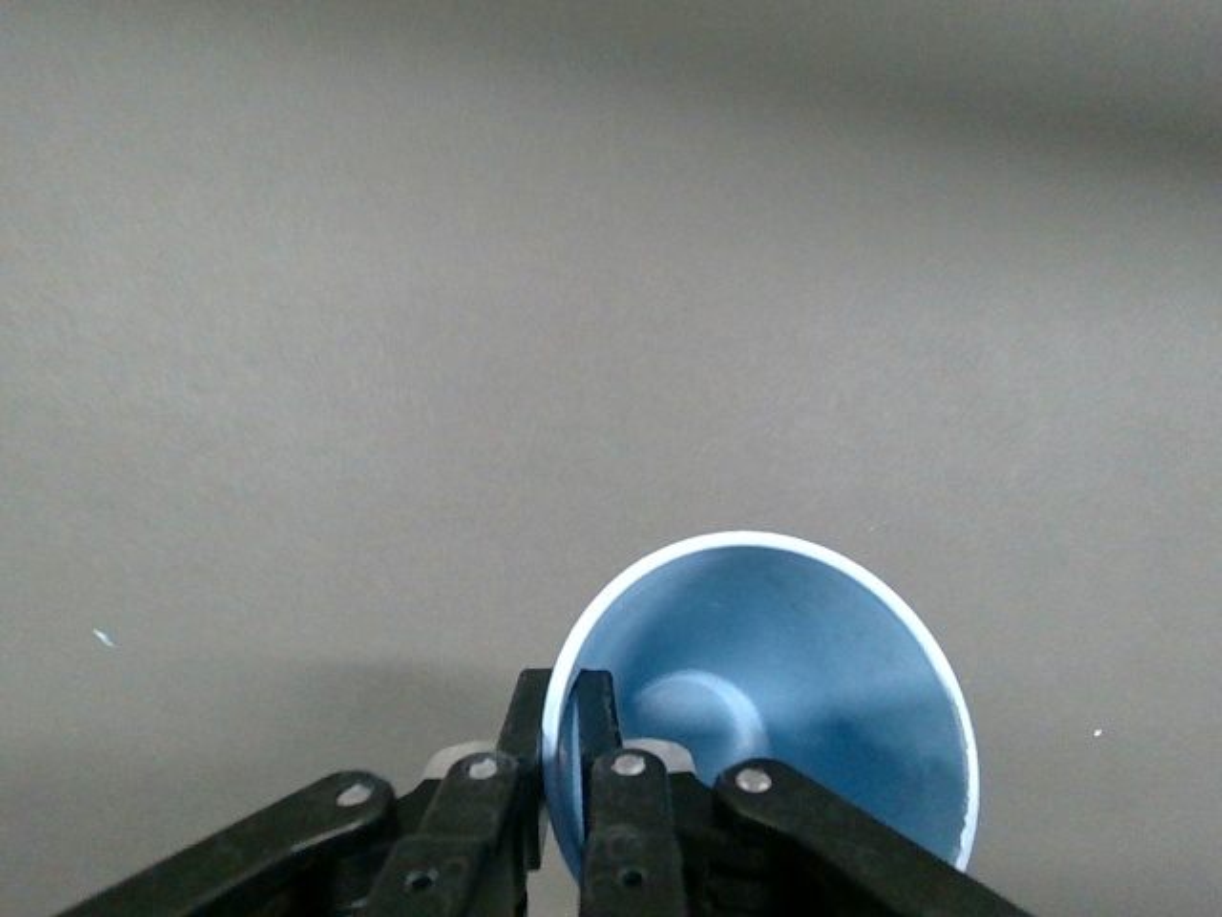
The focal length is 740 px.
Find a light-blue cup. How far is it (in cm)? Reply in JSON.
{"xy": [749, 644], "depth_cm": 20.0}
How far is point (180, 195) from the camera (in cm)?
32.0
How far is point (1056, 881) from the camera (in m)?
0.343
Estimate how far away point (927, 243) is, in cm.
37.0
